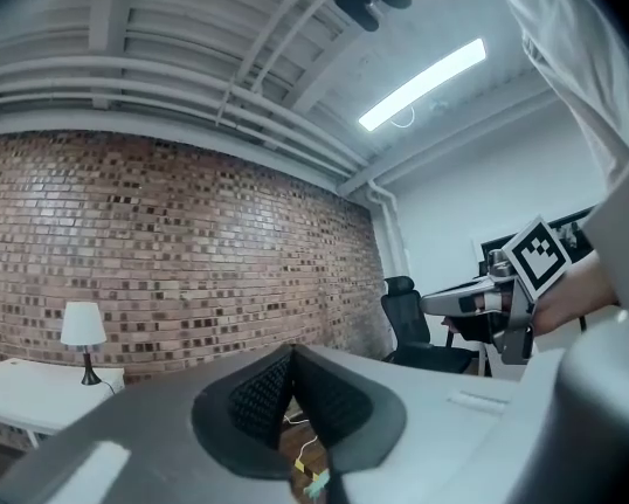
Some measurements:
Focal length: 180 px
camera range to the point at (207, 274) (feet) ... 3.3
nearest pick (the point at (433, 264), the point at (394, 298)) ... point at (394, 298)
measured depth of the point at (227, 323) (feet) ... 3.3
farthest of the point at (364, 248) and the point at (435, 142) ... point at (364, 248)
the point at (301, 199) camera distance (feet) ... 6.0
